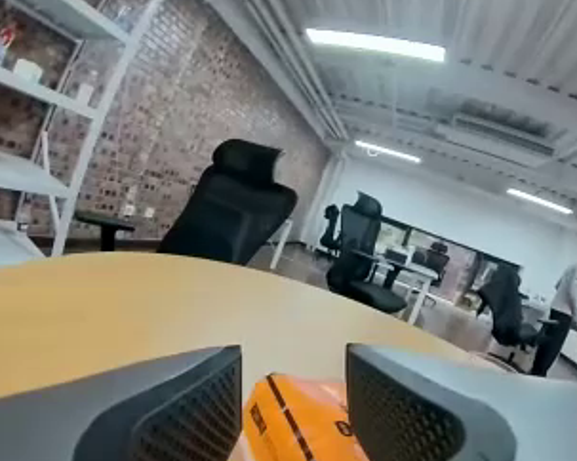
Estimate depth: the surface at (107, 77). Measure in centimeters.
169.0 cm.

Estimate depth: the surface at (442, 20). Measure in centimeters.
199.7 cm.

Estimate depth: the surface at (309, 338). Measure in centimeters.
52.2 cm.

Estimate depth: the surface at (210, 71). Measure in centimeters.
251.4 cm.

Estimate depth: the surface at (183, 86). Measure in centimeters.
232.0 cm.

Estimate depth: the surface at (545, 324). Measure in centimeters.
225.0 cm.

